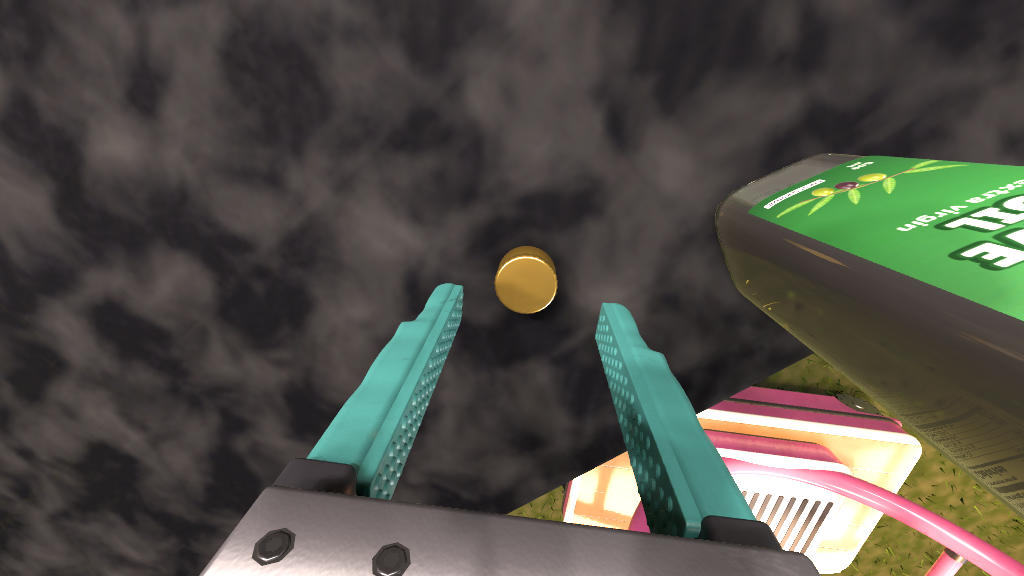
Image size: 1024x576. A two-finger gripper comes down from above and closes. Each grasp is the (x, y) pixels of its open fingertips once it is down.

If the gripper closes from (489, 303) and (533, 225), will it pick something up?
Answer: Yes

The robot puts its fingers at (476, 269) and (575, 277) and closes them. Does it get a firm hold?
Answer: Yes

